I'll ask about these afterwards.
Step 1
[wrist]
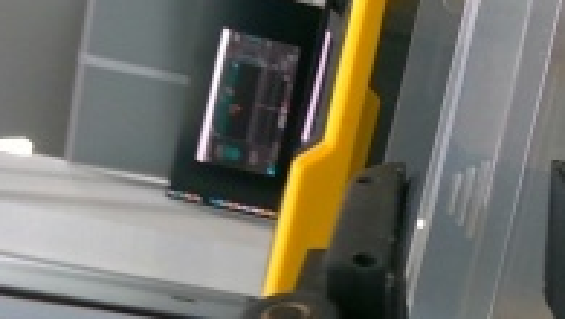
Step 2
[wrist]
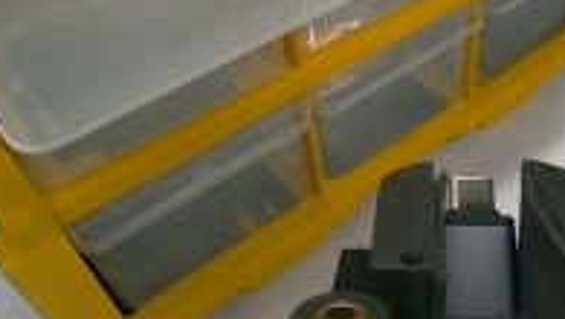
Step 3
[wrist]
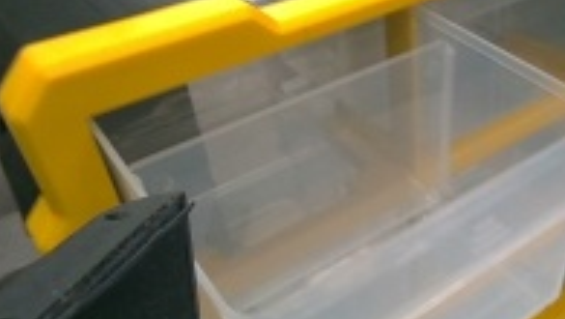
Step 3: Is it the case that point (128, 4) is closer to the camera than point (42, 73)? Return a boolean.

false

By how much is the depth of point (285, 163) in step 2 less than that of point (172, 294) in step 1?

1.06 metres

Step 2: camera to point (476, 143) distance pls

0.41 metres

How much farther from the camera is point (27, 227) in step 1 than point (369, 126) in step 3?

1.21 metres

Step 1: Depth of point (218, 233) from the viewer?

1.47 metres

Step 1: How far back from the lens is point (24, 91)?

3.60 metres

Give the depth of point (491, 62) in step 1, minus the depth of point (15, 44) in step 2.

-0.03 metres

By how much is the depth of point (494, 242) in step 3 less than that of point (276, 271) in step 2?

0.22 metres

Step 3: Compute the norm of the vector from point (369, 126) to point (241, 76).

0.04 metres

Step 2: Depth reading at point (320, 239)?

0.37 metres

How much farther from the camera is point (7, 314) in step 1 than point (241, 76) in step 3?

1.21 metres

